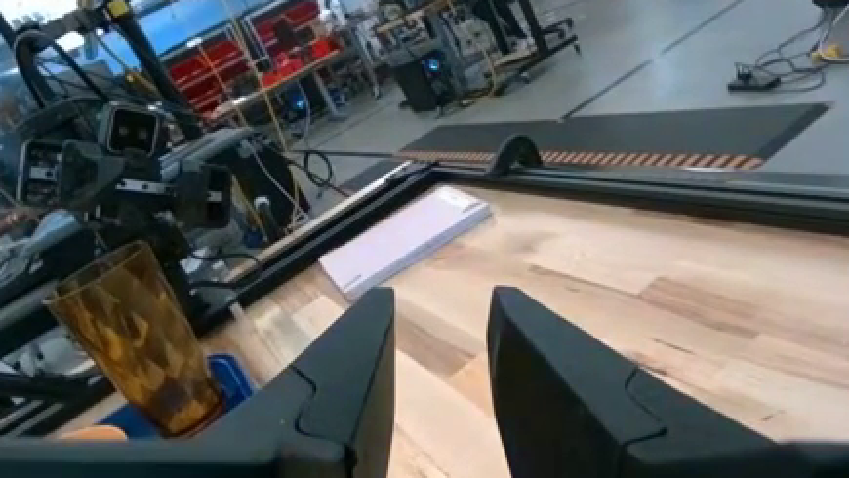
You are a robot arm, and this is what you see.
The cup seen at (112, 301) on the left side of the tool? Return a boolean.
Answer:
True
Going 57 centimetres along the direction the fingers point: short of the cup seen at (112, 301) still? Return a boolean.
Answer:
False
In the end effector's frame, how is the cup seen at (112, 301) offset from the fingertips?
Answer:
Left 21.9 centimetres, down 18.7 centimetres, forward 34.1 centimetres
